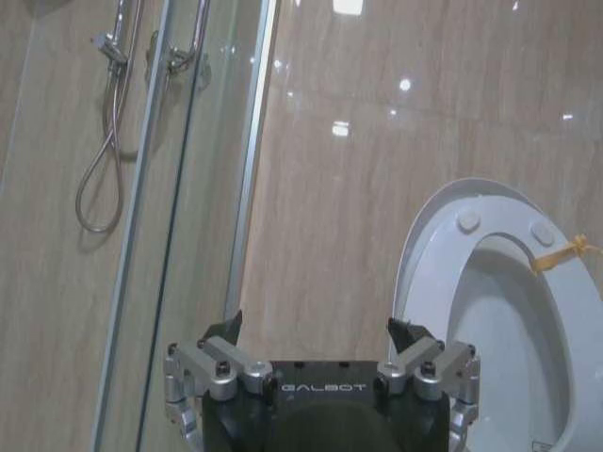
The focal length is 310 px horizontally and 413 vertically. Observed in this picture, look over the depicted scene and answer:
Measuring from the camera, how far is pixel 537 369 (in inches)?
22.81

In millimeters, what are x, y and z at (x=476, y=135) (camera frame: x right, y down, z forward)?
(527, -212, 917)

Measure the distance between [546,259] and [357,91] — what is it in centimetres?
61.2

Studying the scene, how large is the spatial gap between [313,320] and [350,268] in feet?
0.508

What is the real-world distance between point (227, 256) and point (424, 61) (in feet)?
2.453

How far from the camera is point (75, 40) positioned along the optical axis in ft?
3.513

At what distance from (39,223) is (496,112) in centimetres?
147.4

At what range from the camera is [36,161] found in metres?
1.034

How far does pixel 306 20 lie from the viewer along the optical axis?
998mm

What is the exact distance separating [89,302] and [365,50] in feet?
3.450

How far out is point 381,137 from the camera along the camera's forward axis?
936 mm

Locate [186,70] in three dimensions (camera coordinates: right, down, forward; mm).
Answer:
(-224, -231, 596)

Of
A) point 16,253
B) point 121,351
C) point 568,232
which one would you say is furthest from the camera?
point 16,253

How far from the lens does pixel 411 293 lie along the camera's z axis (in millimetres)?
554

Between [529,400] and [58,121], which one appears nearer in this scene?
[529,400]

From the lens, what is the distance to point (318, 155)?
941 millimetres

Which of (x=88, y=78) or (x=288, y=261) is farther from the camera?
(x=88, y=78)

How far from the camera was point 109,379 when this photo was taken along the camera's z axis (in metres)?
0.417

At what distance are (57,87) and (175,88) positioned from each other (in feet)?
2.591

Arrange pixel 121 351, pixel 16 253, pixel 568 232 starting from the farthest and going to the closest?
pixel 16 253 → pixel 568 232 → pixel 121 351

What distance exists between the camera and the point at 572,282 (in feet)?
1.764

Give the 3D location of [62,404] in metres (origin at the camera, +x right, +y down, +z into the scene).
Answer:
(-0.722, 0.400, 0.928)
